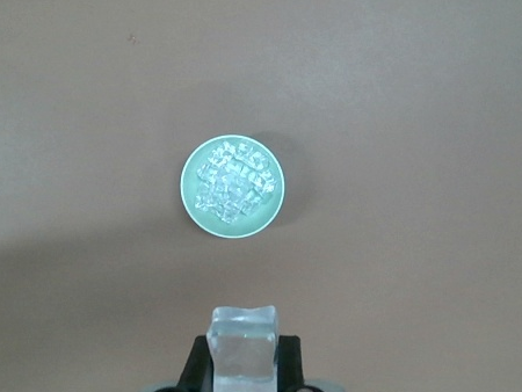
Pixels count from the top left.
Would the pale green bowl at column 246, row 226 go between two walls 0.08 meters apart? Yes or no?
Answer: no
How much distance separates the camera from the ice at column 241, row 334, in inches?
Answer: The ice at column 241, row 334 sits about 6 inches away.
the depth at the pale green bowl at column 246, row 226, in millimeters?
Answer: Around 606 millimeters.
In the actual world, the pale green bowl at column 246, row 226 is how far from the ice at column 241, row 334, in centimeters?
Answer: I'd say 46 centimeters.
